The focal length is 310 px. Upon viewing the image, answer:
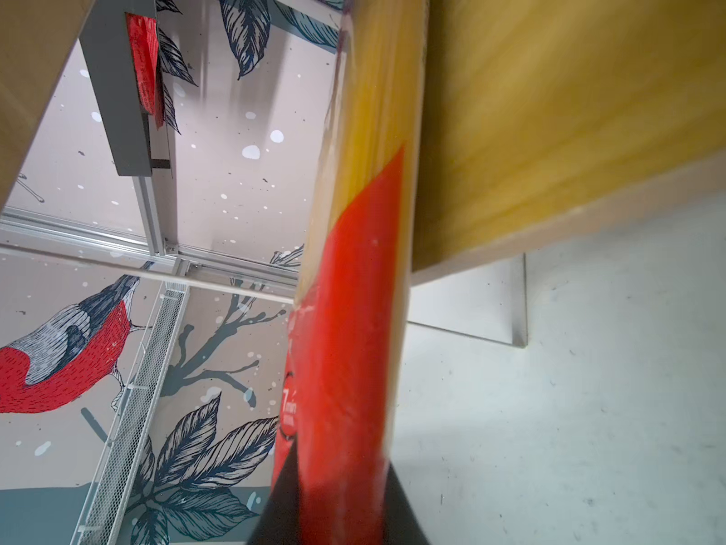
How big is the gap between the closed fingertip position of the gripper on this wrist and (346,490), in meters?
0.039

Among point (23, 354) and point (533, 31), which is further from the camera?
point (23, 354)

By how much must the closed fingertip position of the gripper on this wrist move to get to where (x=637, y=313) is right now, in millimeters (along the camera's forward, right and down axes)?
(94, 164, -27)

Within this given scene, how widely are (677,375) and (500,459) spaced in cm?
12.8

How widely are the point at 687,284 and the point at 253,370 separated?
739mm

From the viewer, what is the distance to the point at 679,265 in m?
0.176

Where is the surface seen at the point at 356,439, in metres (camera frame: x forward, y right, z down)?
(0.059, -0.001, 0.030)

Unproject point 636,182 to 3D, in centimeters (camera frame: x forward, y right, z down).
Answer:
(5.4, 4.4, -1.4)

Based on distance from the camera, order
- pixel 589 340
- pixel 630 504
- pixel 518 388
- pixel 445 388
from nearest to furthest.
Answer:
pixel 630 504 → pixel 589 340 → pixel 518 388 → pixel 445 388

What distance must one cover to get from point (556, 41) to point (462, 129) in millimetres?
28

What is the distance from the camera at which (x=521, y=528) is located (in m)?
0.223

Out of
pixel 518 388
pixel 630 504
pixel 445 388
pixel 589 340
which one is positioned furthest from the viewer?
pixel 445 388

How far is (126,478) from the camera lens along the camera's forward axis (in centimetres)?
50.1

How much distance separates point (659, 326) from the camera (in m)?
0.179

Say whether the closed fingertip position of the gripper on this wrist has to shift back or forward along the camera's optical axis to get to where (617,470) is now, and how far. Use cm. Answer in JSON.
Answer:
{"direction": "forward", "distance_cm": 8.8}

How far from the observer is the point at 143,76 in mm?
264

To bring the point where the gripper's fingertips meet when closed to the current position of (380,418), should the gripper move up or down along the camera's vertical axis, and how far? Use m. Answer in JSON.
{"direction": "up", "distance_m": 0.022}

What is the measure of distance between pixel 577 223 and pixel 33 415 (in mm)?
845

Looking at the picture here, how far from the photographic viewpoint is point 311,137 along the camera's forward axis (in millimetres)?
510

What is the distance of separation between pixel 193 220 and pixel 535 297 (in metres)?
0.688

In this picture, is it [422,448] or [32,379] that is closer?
[422,448]

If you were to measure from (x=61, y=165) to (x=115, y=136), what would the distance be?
39.4 cm

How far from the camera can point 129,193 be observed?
592 mm

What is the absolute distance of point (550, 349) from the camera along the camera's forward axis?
22.9cm

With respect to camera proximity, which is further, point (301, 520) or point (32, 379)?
point (32, 379)

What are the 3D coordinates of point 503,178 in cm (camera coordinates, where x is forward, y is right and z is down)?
(7.8, 3.4, -2.2)

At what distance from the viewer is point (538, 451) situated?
0.731 ft
